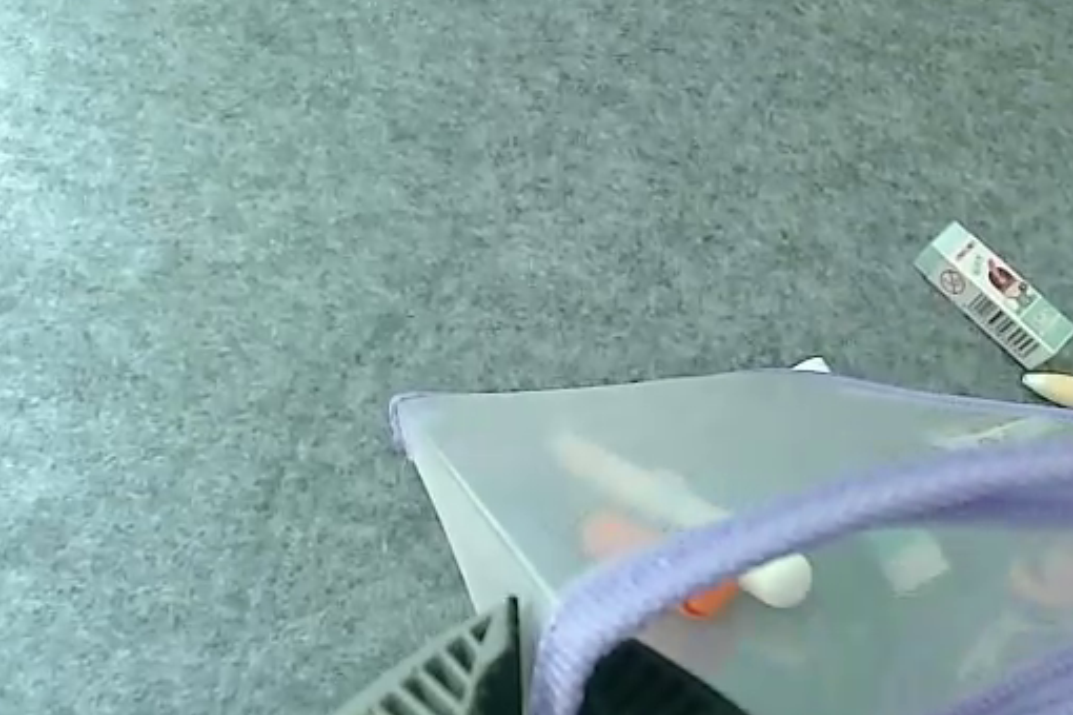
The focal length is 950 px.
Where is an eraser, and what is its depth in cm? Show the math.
Pixel: (1000, 293)
Edges: (933, 240), (1058, 354)
Size in pixels = √((1058 - 933)² + (354 - 240)²) = 169 px
True size ≈ 6.2 cm
Depth = focal length × true size / size in pixels = 950 × 6.2 / 169 = 34.9 cm
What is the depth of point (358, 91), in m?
0.341
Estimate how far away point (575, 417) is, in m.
0.310
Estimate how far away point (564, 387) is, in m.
0.314
